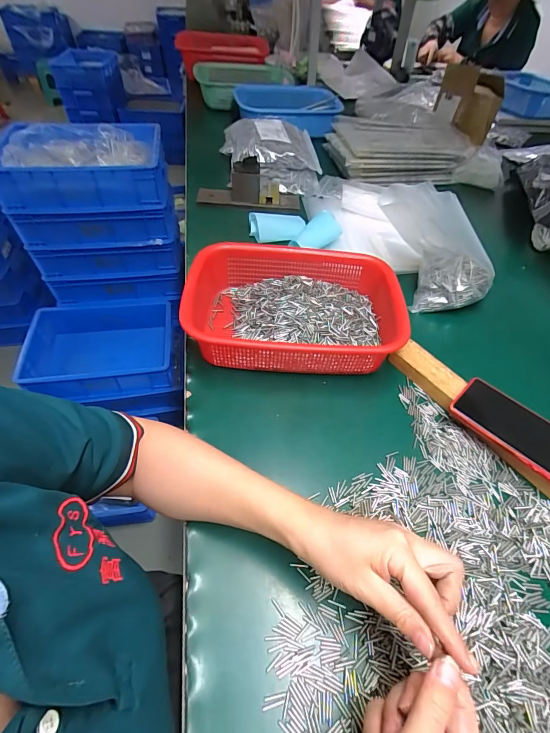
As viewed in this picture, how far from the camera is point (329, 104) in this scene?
40.12 inches

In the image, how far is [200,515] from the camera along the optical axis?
33.0cm

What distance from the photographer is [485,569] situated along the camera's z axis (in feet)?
1.07

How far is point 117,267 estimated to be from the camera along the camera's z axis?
1.13 metres

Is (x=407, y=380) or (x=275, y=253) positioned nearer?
(x=407, y=380)

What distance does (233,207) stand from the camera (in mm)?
759

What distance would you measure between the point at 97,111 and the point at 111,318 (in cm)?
185.4

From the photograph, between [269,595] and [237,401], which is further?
[237,401]

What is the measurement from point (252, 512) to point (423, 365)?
31.1 centimetres

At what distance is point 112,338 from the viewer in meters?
1.26

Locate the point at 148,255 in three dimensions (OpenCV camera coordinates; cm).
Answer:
(-37.2, -32.4, 110.6)

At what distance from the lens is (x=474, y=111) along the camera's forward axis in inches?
34.36

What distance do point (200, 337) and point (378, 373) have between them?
245 millimetres

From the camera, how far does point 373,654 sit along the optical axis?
0.937ft

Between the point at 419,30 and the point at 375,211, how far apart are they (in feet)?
4.06

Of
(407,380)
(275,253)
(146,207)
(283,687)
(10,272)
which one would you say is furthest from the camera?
(10,272)

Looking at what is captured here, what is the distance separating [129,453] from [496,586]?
1.200ft

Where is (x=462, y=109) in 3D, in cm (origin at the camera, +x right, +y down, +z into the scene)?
(46.8, -63.2, 89.6)

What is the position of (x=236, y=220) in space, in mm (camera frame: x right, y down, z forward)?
(-75, -292, 748)

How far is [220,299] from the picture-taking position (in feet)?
1.88

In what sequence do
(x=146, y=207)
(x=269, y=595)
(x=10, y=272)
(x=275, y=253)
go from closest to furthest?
(x=269, y=595) < (x=275, y=253) < (x=146, y=207) < (x=10, y=272)

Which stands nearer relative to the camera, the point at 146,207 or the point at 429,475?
the point at 429,475

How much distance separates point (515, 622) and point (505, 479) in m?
0.15
